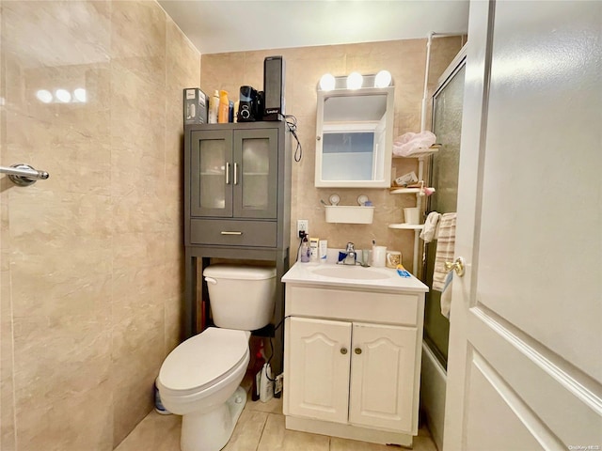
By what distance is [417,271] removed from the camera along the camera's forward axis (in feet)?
5.15

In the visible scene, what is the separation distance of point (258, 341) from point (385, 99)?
1850mm

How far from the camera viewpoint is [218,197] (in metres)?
1.53

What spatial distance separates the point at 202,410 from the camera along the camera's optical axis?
3.35 ft

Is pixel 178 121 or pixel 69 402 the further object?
pixel 178 121

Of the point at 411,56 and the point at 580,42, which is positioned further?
the point at 411,56

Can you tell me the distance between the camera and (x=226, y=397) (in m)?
1.10

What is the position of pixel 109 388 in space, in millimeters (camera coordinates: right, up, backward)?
(-894, -762, -1104)

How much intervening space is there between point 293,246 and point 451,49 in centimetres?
164

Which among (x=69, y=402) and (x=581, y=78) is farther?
(x=69, y=402)

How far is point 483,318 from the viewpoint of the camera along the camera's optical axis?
2.01 ft

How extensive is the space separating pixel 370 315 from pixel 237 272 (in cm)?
81

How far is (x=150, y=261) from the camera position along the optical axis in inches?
51.7

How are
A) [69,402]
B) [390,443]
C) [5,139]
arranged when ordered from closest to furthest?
[5,139] < [69,402] < [390,443]

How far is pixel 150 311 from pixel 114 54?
1287 millimetres

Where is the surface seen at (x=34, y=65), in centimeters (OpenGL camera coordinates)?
(-90, 54, -80)

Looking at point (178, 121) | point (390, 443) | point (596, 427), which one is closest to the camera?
point (596, 427)

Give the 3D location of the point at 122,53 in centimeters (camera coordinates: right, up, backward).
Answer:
(-84, 82, -112)

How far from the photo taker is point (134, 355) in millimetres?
1229

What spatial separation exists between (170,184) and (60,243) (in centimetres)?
66

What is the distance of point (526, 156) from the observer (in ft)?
1.56

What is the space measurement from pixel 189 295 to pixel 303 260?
782 mm

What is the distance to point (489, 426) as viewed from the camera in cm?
56
